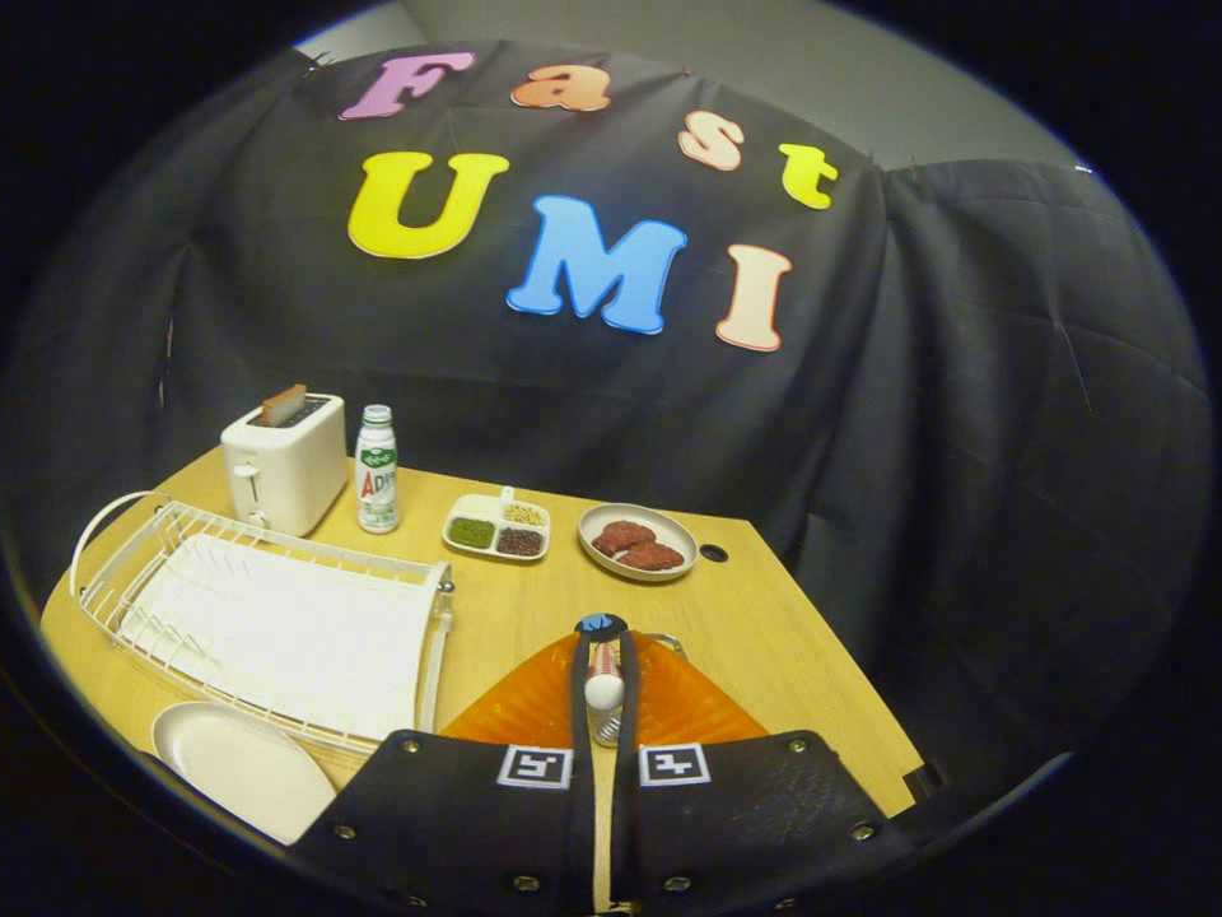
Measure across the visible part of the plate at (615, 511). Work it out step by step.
True span ≈ 19.4 cm
Edge pixels: (580, 524), (696, 562)
Span in the image = √((696 - 580)² + (562 - 524)²) = 122 px
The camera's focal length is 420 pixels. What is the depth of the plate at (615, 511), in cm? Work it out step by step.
Distance = focal length · true span / span in the image = 420 · 19.4 / 122 = 66.8 cm
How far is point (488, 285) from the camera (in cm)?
73.6
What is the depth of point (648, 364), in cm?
87.7
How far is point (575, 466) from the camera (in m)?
0.931
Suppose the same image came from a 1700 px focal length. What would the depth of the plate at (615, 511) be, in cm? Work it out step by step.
Distance = focal length · true span / span in the image = 1700 · 19.4 / 122 = 270.3 cm
